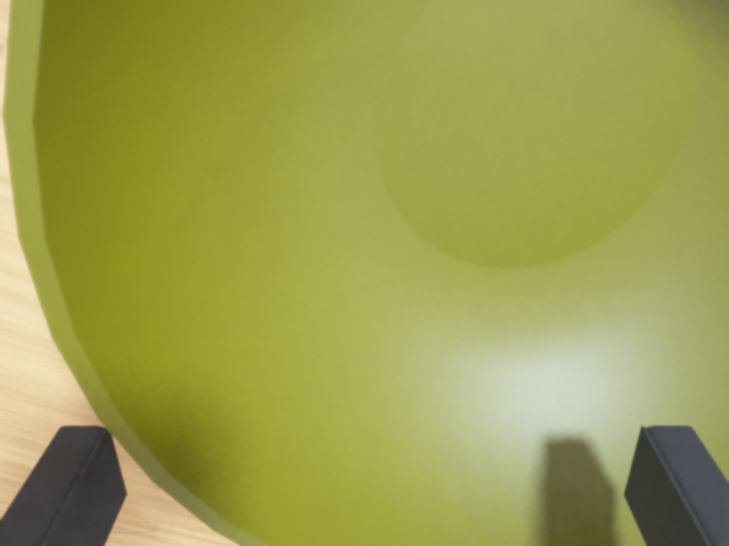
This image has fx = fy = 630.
> Should the TCP slide left or right to align with the point at x=451, y=164?
Right.
> The distance from the gripper fingertips to the bowl at x=382, y=253 is what?
About 4.4 cm.
> How far must the end effector travel sideways and vertically to aim directly at the point at x=571, y=107?
4.0 cm to the right / 5.8 cm up.
> What distance is the point at x=453, y=297 from the robot's fingertips?
About 4.4 cm.
> tcp to the point at x=451, y=164 along the approach axis, how far
About 3.7 cm.
> What is the remaining forward travel for the fingers to reach the point at x=571, y=107?
About 4.0 cm.
> How far do you have to raise or lower the gripper, in its own frame, to point straight at the point at x=451, y=164?
4.7 cm up.
